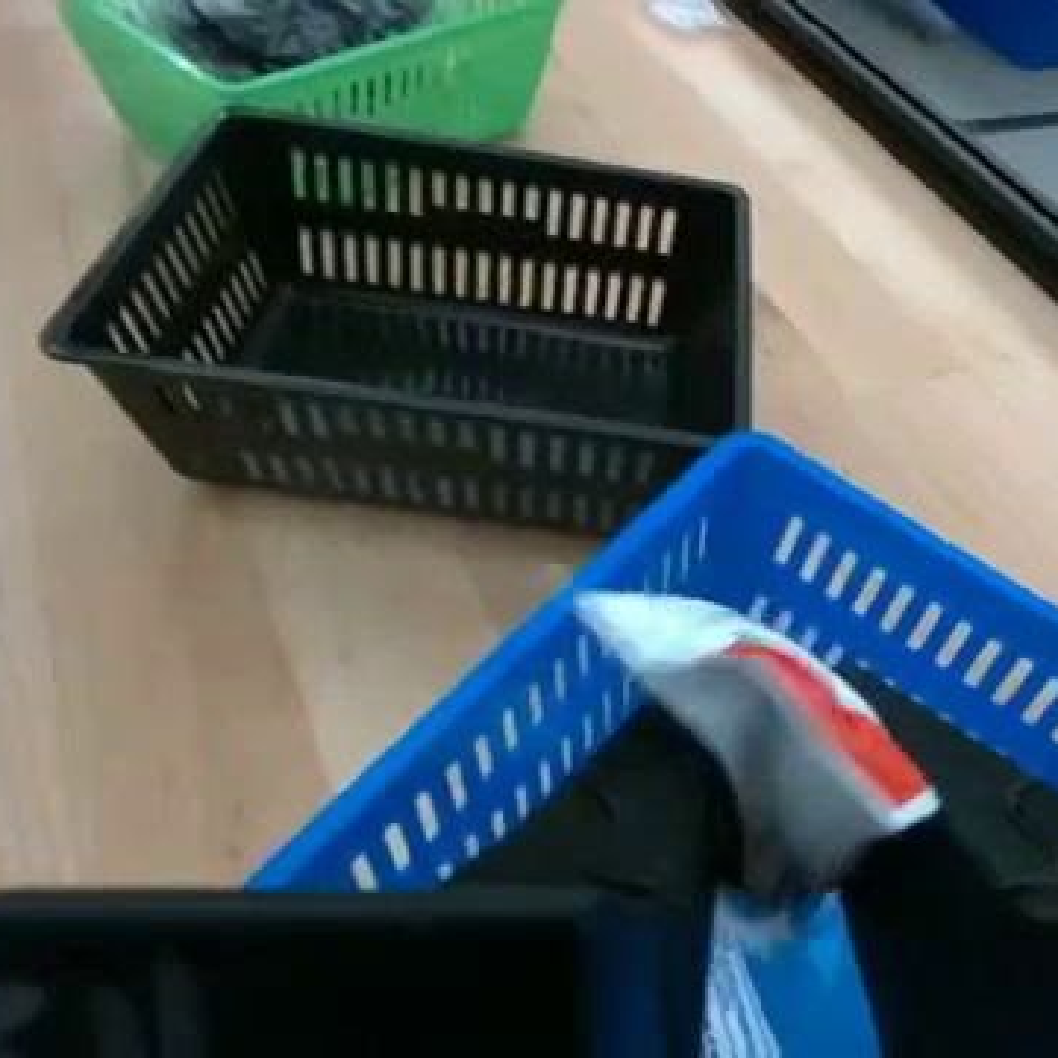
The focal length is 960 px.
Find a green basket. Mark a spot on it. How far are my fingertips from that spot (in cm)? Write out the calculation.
Where the fingertips would meet: pixel (764, 698), depth ≈ 10.9 cm
Green basket: pixel (442, 83), depth ≈ 33.1 cm
Forward = object depth - fingertip depth = 33.1 - 10.9 = 22.2 cm
Right of the fingertips ≈ -9.1 cm
Down from the fingertips ≈ -17.7 cm
Total distance = √(forward² + right² + down²) = √(22.2² + (-9.1)² + (-17.7)²) = 29.8 cm
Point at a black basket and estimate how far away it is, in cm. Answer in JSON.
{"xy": [409, 321], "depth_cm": 29.9}
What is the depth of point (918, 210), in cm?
39.6
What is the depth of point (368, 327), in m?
0.29
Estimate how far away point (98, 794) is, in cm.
19.4
